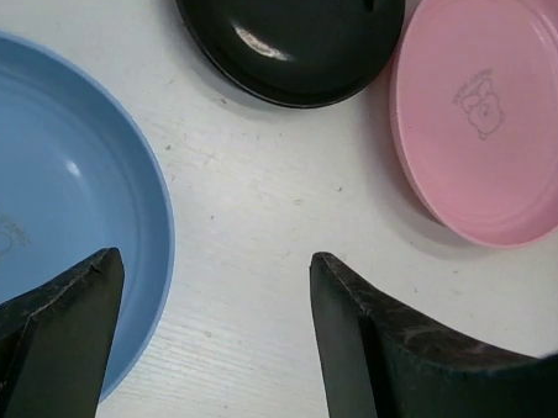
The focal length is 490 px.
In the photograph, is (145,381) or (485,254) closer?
(145,381)

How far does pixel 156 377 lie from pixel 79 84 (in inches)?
6.43

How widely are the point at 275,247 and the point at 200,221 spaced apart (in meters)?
0.051

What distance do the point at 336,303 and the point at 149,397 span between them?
19.6cm

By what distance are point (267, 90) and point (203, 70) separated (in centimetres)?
3.8

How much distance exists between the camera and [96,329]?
12.0 cm

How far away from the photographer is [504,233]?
1.216ft

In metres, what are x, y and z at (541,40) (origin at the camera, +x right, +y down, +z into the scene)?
(0.200, -0.130, 0.389)

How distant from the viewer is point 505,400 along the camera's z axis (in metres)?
0.048

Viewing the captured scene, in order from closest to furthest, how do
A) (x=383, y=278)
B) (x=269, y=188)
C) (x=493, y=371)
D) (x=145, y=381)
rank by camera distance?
(x=493, y=371) < (x=145, y=381) < (x=269, y=188) < (x=383, y=278)

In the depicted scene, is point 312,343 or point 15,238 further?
point 312,343

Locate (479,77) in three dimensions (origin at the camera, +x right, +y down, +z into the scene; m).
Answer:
(0.144, -0.096, 0.364)

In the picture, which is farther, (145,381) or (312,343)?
(312,343)

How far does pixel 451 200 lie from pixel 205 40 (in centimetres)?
20.8

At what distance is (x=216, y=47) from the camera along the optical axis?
0.258 meters

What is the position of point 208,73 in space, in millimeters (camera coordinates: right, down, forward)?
(-41, -77, 273)

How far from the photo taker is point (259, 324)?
0.967 ft

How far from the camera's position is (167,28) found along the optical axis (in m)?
0.262

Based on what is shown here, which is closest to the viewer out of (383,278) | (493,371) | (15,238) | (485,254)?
(493,371)

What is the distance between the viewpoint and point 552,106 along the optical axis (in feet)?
1.306

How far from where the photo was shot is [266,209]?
0.963 ft

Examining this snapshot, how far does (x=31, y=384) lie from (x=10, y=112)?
18.5 cm

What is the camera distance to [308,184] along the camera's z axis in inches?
12.03
